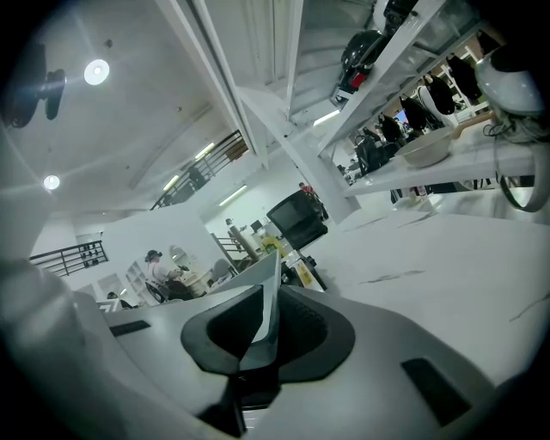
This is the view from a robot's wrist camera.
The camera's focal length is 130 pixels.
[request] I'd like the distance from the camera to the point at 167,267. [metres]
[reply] 2.17
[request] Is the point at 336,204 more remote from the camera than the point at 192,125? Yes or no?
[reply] no
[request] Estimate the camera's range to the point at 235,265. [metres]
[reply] 2.45
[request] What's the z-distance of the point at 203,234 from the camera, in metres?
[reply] 2.34
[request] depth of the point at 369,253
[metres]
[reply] 0.26
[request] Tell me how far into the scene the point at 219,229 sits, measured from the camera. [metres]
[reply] 4.59
